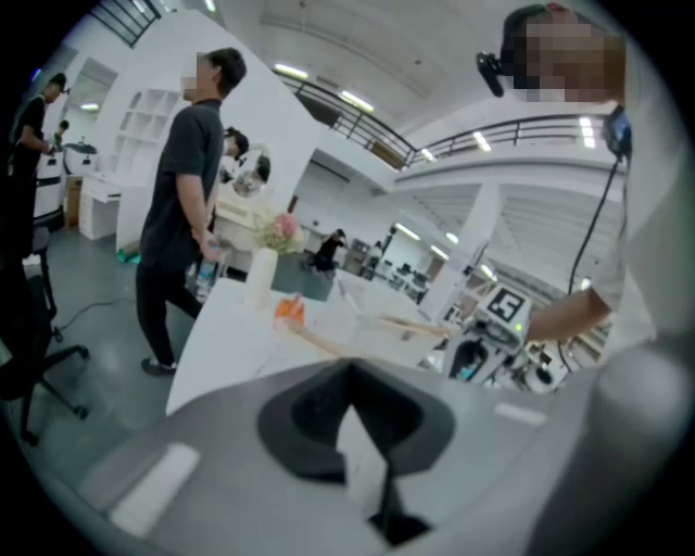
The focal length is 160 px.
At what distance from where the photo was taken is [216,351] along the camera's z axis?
29.1 cm

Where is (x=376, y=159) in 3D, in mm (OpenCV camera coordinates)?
(576, -2533, 3022)

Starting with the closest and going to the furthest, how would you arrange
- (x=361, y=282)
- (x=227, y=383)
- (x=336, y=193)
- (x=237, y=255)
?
1. (x=227, y=383)
2. (x=361, y=282)
3. (x=237, y=255)
4. (x=336, y=193)

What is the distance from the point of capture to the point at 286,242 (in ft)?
1.470

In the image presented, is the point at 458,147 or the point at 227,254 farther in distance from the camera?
the point at 458,147

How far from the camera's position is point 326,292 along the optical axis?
2.852 m

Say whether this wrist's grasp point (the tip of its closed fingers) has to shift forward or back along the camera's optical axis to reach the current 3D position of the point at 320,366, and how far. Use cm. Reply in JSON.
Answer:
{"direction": "back", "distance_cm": 2.0}

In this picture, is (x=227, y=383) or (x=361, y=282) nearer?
(x=227, y=383)

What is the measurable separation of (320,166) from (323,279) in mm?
2754

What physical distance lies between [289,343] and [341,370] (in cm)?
40.0

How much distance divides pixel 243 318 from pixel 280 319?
111 millimetres

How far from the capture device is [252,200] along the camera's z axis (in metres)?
1.596

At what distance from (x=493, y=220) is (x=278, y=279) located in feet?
9.504

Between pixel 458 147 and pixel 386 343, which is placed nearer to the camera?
pixel 386 343

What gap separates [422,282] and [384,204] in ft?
8.578

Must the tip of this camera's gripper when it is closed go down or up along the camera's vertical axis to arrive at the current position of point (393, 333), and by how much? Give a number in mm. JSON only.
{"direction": "down", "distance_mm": 83}

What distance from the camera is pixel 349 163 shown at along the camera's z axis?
2.909m

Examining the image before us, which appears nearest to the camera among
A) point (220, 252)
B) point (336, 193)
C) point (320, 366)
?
point (320, 366)

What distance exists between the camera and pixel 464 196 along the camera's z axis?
7.419 ft

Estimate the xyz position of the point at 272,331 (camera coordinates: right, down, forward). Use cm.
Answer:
(-22.4, 15.8, 43.7)

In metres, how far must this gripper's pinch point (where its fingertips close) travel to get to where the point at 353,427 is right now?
0.338

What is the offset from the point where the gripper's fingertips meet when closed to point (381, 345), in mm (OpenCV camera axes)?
(73, 117, 276)

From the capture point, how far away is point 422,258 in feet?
16.201

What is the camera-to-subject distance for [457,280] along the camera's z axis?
1.510 m

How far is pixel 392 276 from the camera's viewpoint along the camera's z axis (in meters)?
5.193

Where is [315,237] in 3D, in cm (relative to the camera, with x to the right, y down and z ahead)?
(-89.1, -106.8, 420.6)

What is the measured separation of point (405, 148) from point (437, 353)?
4367mm
